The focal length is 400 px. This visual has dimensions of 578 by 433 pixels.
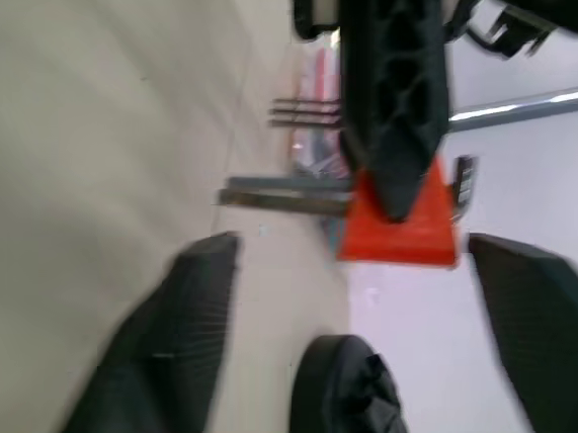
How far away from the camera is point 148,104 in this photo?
18.8 cm

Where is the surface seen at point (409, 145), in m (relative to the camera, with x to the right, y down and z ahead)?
(0.028, -0.017, 0.093)

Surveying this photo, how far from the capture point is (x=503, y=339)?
0.082 meters

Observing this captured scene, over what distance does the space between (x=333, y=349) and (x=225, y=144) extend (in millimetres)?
218

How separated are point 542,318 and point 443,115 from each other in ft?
0.160

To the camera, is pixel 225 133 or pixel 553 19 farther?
pixel 225 133

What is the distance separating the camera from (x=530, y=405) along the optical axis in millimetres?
73

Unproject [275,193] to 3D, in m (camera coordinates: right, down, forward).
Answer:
(-0.004, -0.006, 0.113)

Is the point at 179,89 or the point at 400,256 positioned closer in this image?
the point at 400,256

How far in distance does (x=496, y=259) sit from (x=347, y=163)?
4.5cm

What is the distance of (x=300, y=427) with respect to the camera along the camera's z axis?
319 mm

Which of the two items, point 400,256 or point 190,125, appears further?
point 190,125

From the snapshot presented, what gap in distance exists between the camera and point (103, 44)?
0.163 meters

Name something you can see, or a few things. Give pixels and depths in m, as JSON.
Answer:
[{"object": "holder", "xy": [398, 226], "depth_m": 0.095}]

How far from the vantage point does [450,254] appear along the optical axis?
0.305 feet

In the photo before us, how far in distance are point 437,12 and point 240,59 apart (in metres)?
0.232

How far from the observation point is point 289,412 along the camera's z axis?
12.92 inches

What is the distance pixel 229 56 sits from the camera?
11.33 inches
